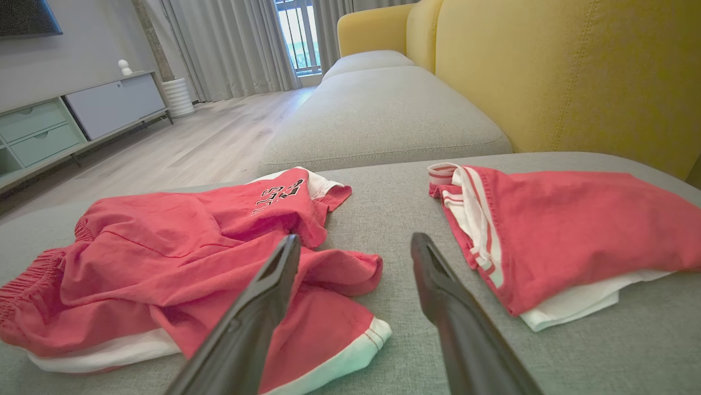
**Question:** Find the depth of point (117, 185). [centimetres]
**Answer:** 153.5 centimetres or so.

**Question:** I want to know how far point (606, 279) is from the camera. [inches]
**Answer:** Point (606, 279) sits about 6.7 inches away.

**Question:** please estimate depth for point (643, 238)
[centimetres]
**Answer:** It's roughly 18.0 centimetres from the lens.

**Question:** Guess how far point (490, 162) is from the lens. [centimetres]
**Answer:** It's roughly 38.7 centimetres from the lens.

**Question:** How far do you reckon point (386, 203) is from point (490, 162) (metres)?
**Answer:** Straight line: 0.190 metres.

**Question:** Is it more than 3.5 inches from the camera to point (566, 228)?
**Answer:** yes

